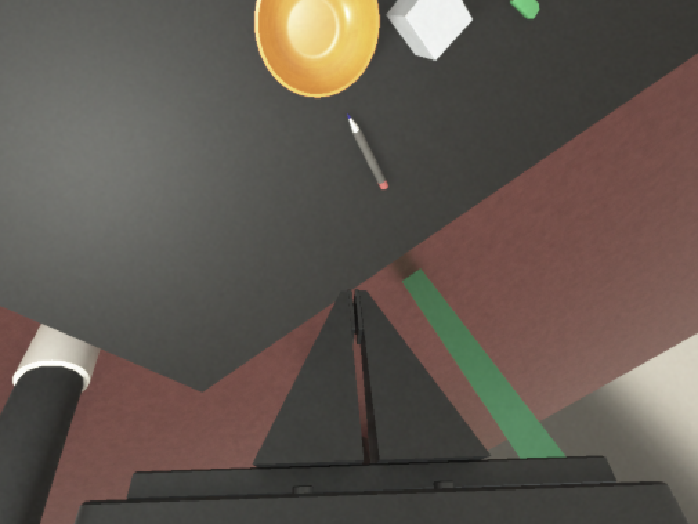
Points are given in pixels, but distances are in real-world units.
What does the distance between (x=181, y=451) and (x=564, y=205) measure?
2.693m

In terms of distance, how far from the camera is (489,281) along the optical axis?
208.2 centimetres

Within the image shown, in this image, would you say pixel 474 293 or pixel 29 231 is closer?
pixel 29 231

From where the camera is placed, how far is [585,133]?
1597 millimetres

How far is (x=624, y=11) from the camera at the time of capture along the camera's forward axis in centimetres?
41.9

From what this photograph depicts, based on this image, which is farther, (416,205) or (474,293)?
(474,293)

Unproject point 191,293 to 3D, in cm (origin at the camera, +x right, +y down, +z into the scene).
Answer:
(-22.7, 4.3, 47.1)

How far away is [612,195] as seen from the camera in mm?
1945

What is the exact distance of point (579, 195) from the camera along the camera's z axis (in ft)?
6.092

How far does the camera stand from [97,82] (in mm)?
286

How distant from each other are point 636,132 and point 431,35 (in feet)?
6.355

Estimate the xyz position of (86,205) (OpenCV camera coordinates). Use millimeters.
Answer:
(-293, -64, 350)

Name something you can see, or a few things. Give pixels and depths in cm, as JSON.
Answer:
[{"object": "block", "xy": [430, 14], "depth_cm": 30.6}, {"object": "pen", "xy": [368, 154], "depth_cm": 41.3}, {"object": "plug", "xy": [523, 0], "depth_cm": 36.3}, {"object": "bowl", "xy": [317, 21], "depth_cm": 31.2}]

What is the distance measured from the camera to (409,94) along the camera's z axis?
39.4cm

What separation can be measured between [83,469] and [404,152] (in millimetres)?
2627

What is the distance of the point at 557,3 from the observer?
38.5 cm

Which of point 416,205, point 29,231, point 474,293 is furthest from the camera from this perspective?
point 474,293

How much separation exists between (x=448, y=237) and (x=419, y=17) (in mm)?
1496
